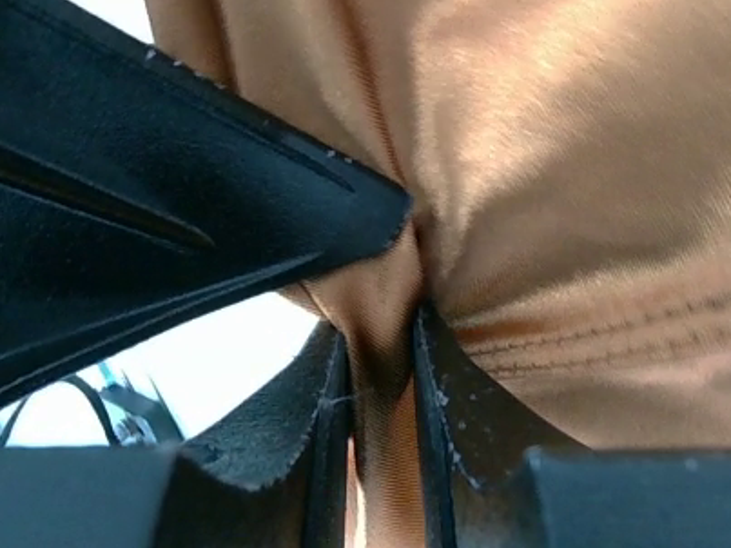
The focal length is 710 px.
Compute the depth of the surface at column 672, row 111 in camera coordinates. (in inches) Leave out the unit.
3.8

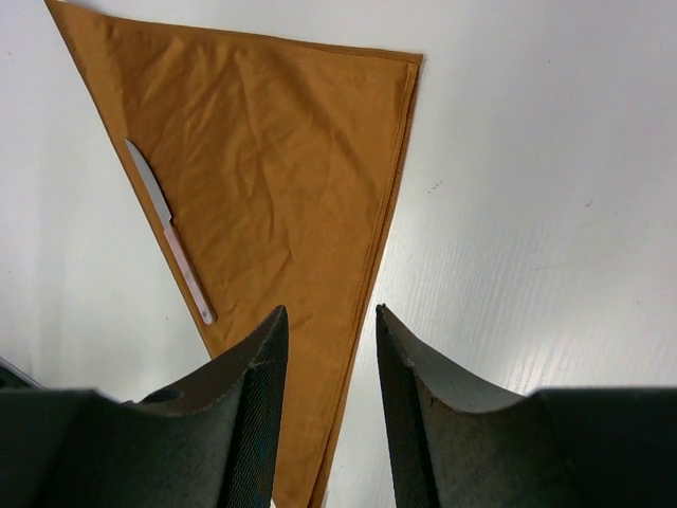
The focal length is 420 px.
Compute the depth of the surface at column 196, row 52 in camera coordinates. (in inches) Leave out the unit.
16.3

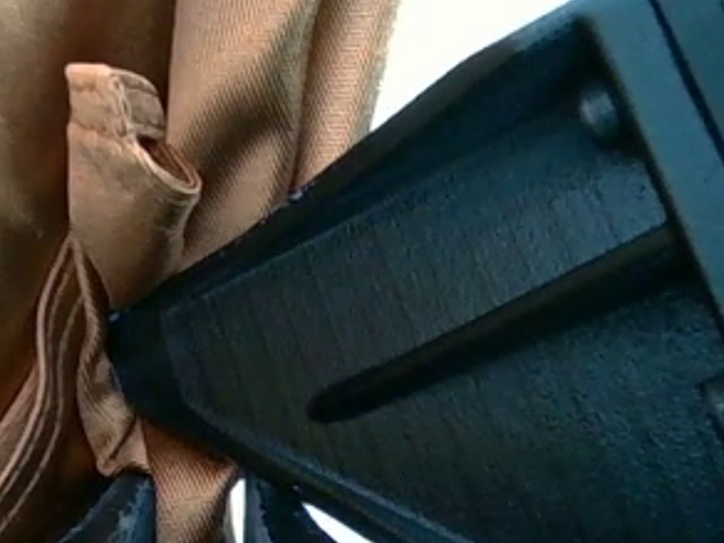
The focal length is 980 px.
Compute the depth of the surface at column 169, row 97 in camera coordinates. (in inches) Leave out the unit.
5.1

